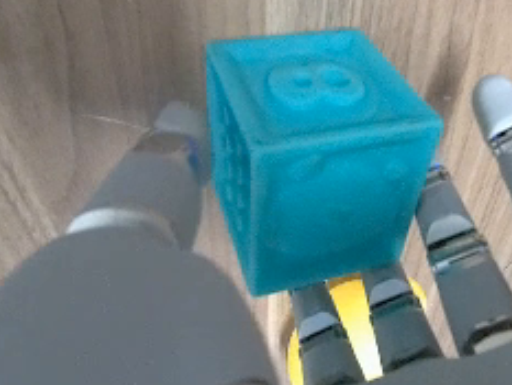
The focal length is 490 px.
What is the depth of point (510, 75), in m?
0.211
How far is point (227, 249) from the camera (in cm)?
21.7
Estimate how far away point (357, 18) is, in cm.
16.6
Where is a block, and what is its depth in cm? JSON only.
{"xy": [319, 155], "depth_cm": 12.7}
